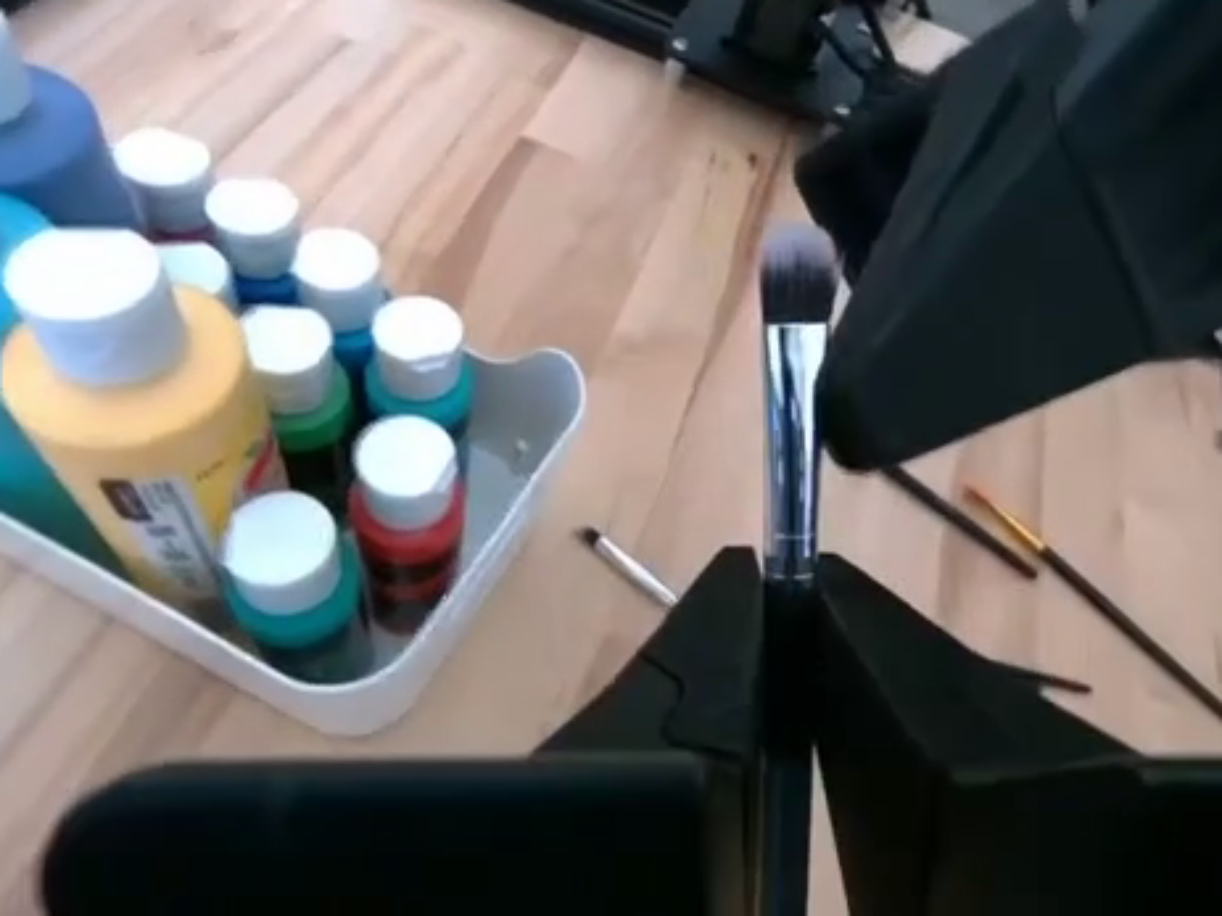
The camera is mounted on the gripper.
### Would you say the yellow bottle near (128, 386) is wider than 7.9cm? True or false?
false

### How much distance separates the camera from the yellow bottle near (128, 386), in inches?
7.3in

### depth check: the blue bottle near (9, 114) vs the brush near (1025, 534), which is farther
the brush

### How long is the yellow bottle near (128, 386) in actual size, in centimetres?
7.6cm

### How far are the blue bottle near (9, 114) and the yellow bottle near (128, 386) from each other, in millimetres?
89mm

